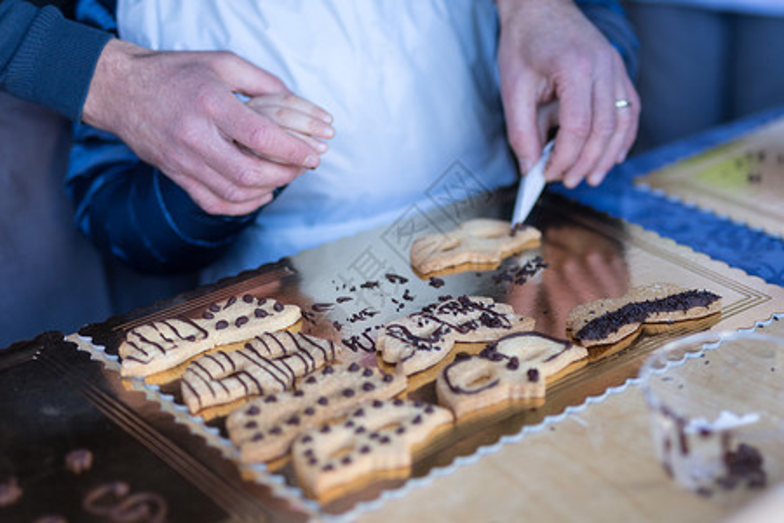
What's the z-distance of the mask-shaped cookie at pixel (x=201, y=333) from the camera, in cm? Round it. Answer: ~80 cm.
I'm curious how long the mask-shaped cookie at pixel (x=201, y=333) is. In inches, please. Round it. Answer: ~4 in.
